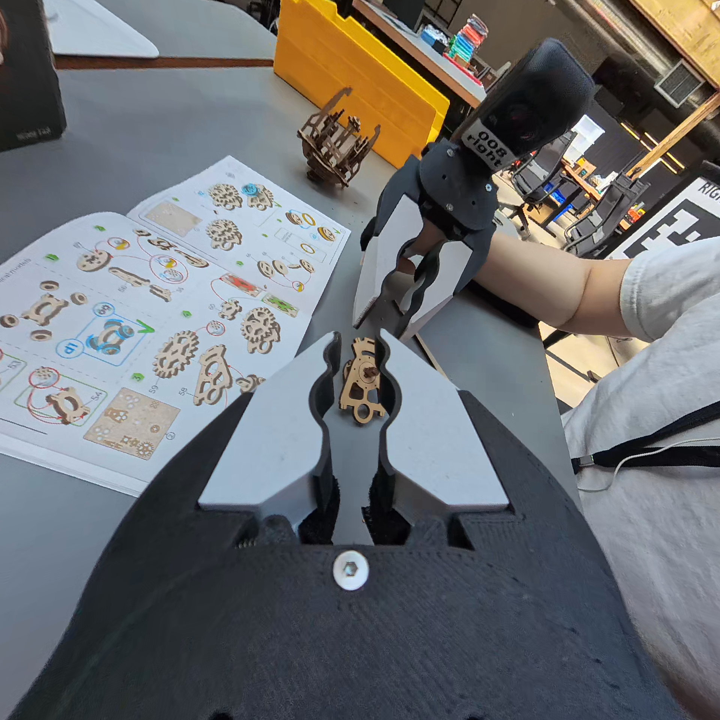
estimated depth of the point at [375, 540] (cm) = 16.9
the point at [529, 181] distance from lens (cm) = 334.4
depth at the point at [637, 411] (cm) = 28.6
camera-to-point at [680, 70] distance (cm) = 480.3
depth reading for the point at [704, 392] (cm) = 25.1
